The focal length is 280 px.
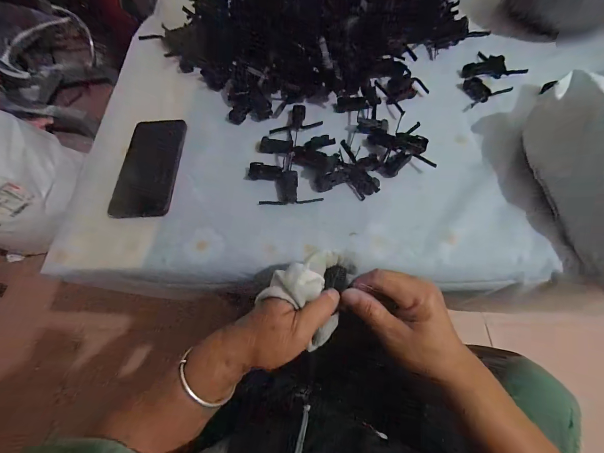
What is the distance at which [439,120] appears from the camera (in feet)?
1.453

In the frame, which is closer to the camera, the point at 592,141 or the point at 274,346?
the point at 274,346

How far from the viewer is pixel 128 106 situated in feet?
1.473

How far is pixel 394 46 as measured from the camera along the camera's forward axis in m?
0.476

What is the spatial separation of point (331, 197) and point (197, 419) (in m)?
0.288

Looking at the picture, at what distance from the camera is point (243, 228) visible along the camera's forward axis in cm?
36.6

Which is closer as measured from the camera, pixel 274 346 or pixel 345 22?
pixel 274 346

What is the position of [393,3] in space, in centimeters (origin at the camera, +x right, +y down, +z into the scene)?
(14.2, -34.6, 43.7)

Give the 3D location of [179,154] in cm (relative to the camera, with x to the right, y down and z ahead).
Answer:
(-17.9, -10.5, 41.2)

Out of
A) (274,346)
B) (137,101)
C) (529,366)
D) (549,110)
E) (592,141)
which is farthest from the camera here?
(137,101)

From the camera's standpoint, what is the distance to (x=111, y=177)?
0.397 m

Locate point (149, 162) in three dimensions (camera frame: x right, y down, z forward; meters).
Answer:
(-0.217, -0.091, 0.402)

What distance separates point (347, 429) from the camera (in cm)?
25.2

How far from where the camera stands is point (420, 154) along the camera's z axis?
0.400 m

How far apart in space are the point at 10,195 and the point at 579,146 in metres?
1.114

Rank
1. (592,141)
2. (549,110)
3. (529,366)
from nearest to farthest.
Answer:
(592,141) → (549,110) → (529,366)

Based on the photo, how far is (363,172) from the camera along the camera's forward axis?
0.388 metres

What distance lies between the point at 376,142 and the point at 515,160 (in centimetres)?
18.8

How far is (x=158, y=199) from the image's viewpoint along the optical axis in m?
0.382

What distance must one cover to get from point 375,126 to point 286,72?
16.3 centimetres

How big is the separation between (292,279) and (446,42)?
529 mm

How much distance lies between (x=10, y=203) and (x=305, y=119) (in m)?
0.803

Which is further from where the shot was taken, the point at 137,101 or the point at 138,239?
the point at 137,101
